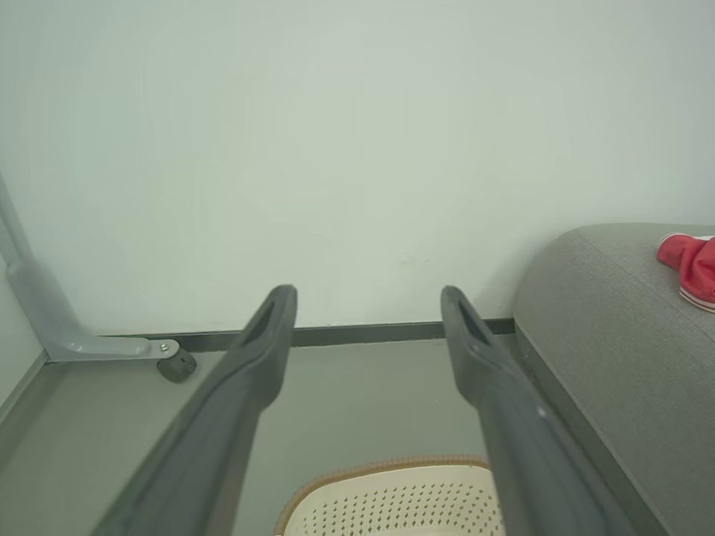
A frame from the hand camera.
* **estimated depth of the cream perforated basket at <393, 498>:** 45cm
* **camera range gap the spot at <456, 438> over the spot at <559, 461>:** 55cm
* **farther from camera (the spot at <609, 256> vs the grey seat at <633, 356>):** The spot at <609, 256>
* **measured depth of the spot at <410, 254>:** 69cm
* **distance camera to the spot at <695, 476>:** 39cm
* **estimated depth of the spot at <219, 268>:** 64cm
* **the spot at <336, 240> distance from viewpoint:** 65cm
